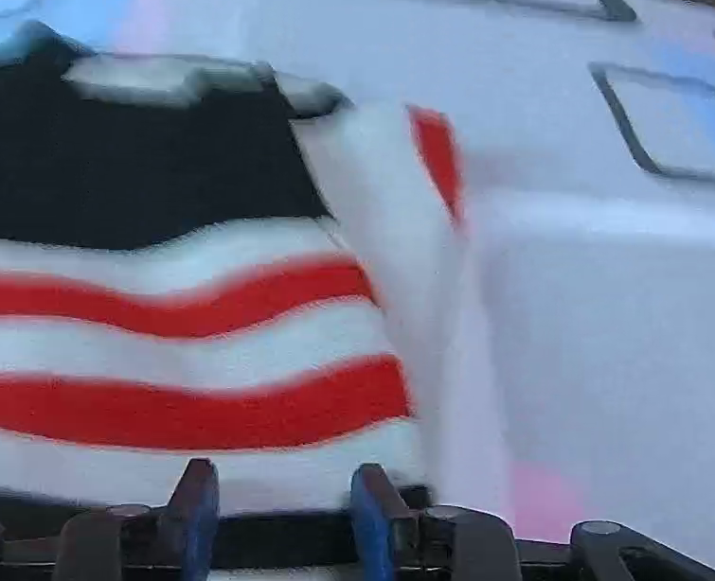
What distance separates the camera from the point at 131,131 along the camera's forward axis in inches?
9.97

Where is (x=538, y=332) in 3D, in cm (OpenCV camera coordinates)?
(5.8, 1.3, 22.2)

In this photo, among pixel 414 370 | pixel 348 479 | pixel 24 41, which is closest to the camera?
pixel 348 479

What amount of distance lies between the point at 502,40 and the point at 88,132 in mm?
244

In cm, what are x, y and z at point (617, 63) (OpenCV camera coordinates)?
(15.8, -13.6, 39.0)

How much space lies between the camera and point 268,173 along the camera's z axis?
0.750 ft

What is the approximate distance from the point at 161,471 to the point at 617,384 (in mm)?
139

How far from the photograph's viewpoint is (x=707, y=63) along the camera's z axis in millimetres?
425

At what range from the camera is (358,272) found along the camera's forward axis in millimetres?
199

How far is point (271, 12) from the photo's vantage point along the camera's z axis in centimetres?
36.7

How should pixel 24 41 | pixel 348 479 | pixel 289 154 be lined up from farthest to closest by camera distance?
1. pixel 24 41
2. pixel 289 154
3. pixel 348 479

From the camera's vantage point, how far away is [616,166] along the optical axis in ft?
1.002

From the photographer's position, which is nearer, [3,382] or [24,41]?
[3,382]

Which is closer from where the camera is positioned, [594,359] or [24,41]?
[594,359]

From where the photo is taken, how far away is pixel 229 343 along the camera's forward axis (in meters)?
0.182

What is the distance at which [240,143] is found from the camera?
0.787ft

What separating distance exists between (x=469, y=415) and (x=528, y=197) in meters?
0.117

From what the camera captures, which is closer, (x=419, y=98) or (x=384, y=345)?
(x=384, y=345)

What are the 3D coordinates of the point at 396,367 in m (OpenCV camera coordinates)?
(0.010, 0.019, 0.177)

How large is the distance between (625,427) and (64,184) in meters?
0.196

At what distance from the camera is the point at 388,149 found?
256mm

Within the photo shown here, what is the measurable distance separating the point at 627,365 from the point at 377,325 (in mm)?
89

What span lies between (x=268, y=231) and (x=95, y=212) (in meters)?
0.058
